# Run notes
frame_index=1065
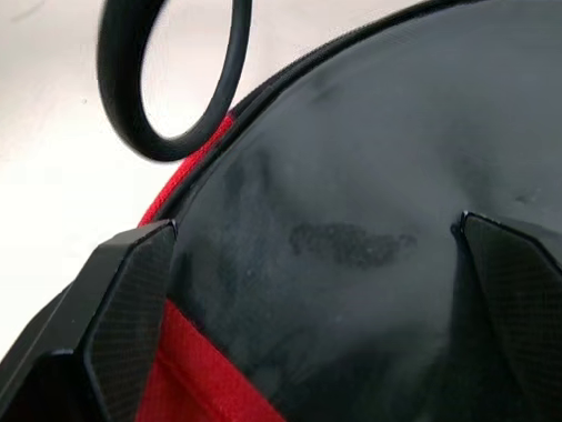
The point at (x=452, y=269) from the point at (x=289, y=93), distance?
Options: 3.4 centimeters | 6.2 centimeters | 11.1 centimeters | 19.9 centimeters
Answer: 6.2 centimeters
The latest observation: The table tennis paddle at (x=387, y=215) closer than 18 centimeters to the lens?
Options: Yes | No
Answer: Yes
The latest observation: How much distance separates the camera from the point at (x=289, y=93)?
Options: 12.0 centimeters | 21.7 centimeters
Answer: 12.0 centimeters
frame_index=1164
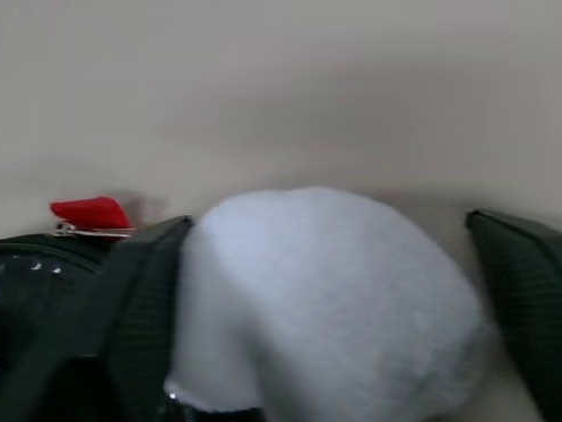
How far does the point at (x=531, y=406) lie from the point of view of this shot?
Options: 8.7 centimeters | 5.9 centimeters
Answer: 8.7 centimeters
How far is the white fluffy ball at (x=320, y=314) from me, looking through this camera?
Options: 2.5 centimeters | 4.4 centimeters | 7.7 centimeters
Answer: 7.7 centimeters
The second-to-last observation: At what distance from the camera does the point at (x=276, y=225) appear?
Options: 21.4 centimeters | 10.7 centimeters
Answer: 10.7 centimeters
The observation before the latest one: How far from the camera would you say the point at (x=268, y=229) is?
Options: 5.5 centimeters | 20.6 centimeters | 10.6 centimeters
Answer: 10.6 centimeters
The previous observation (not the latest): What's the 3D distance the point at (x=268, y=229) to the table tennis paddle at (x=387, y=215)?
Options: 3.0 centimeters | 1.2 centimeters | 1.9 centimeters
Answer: 3.0 centimeters
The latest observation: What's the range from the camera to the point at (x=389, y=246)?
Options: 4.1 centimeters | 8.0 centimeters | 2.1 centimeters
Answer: 8.0 centimeters
